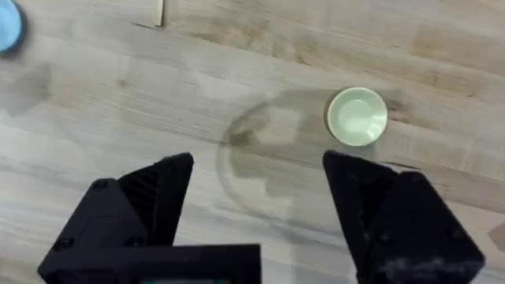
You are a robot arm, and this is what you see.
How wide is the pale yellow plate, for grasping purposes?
8.1 centimeters
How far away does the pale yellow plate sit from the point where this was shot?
39.0 centimeters
